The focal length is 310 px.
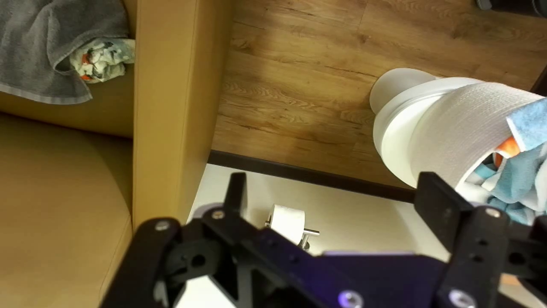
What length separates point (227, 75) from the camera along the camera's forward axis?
1.29 meters

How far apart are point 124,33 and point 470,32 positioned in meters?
1.23

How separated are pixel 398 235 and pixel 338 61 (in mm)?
750

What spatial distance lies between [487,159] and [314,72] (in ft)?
2.47

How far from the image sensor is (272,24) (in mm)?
1197

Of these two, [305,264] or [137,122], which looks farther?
[137,122]

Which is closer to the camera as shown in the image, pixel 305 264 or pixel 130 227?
pixel 305 264

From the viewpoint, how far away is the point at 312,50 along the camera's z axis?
1.25 m

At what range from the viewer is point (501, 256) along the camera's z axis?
0.09 meters

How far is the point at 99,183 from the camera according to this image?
810 millimetres

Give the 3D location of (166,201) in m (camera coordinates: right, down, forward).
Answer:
(-0.254, 0.109, 0.735)

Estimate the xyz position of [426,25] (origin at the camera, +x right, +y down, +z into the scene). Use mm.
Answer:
(586, -499, 1211)

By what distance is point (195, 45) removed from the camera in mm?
569

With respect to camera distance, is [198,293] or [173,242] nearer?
[173,242]

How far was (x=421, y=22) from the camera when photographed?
1204mm

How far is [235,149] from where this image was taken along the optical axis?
4.790 ft

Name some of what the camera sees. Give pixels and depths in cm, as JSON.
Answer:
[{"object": "grey towel", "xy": [43, 55], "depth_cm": 68.0}, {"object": "patterned cloth", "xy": [102, 60], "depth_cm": 70.7}]

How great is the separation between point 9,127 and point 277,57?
2.979 feet
